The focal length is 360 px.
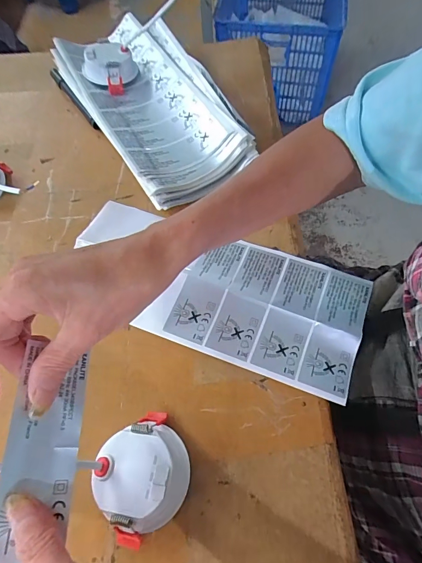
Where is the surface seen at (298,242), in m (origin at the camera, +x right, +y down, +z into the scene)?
(0.090, -0.040, 0.377)

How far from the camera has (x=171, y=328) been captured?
0.336 meters

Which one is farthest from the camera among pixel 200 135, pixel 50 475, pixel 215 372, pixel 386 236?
pixel 386 236

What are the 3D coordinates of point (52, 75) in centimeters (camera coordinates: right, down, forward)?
(-22.5, -29.3, 52.2)

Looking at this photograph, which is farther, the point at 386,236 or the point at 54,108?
the point at 386,236

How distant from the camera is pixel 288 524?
0.260 metres

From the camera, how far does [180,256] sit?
0.227 meters

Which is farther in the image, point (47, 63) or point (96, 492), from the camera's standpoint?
point (47, 63)

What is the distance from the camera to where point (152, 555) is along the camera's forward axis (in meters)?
0.256

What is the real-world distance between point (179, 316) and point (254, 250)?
103 mm

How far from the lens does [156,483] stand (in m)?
0.249

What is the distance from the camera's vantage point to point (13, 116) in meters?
0.501

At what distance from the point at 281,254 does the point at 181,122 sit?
0.215 meters

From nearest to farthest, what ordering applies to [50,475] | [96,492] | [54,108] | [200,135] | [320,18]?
[50,475]
[96,492]
[200,135]
[54,108]
[320,18]

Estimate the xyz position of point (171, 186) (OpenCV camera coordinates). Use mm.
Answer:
(-42, -103, 398)

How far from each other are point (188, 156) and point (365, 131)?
0.660 feet

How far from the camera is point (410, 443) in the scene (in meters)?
0.318

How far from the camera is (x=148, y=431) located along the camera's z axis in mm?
268

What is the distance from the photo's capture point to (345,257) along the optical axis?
1340 mm

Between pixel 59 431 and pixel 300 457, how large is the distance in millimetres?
178

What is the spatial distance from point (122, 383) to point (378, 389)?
0.240 m

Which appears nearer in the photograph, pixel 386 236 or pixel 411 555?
pixel 411 555

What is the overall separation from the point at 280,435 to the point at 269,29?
1534mm
